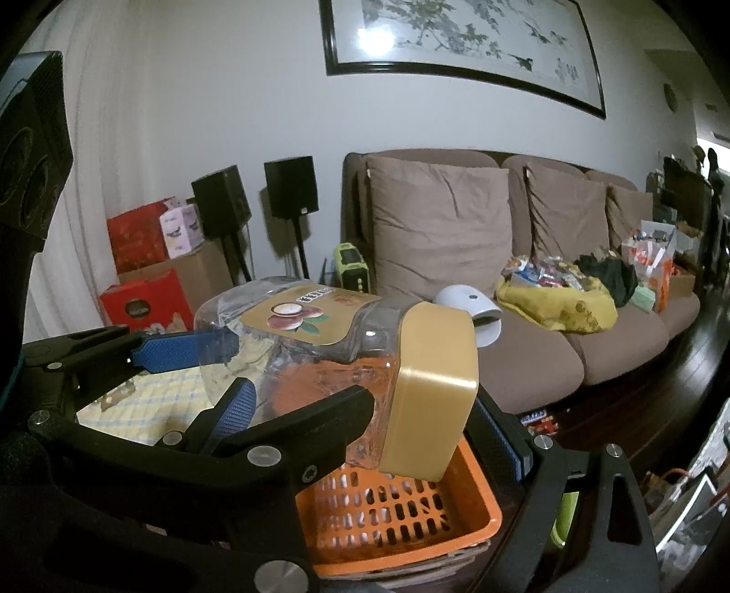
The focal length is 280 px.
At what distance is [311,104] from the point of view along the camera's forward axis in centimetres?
94.5

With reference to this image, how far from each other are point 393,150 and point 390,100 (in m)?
0.275

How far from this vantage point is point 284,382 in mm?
109

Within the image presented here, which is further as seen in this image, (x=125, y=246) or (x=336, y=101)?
(x=336, y=101)

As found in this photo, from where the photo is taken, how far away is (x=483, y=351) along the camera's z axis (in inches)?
25.83

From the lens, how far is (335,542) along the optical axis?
0.842 feet

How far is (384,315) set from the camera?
0.408 feet

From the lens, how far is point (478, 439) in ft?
0.276

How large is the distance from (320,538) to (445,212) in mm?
938

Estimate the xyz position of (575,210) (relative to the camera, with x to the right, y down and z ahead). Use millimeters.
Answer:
(958, -400, 912)

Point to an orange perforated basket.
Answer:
[483, 484]

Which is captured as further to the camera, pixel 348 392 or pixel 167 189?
pixel 167 189

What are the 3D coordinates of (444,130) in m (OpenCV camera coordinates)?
(0.382, -0.759, 1.033)

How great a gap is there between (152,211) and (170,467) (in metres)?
0.999

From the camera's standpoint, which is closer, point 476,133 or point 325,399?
point 325,399

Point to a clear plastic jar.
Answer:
(297, 320)

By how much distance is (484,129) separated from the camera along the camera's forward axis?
103.0 centimetres

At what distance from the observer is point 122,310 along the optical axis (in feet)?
2.323

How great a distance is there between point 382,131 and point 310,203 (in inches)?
17.62

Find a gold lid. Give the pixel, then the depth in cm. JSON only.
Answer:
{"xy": [432, 374], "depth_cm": 8.7}
